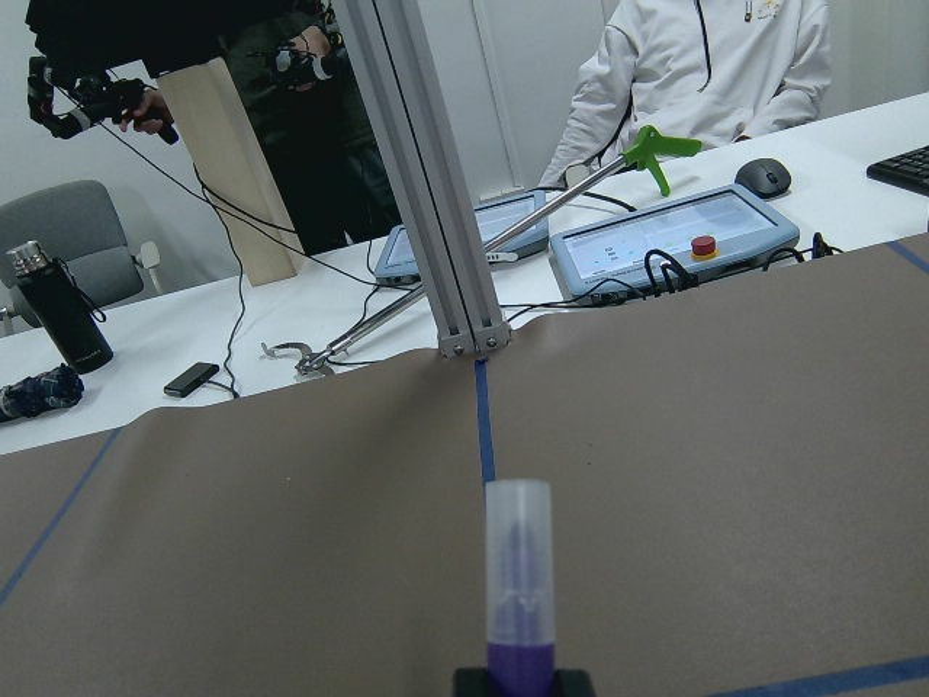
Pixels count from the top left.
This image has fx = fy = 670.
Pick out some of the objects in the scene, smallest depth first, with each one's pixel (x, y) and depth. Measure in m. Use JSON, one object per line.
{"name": "black keyboard", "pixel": [909, 170], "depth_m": 0.946}
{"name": "black computer mouse", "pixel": [767, 177], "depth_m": 1.033}
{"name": "black folded umbrella", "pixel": [61, 386], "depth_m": 1.035}
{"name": "black water bottle", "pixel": [50, 291], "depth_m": 1.076}
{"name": "green reacher grabber", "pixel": [651, 143], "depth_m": 1.100}

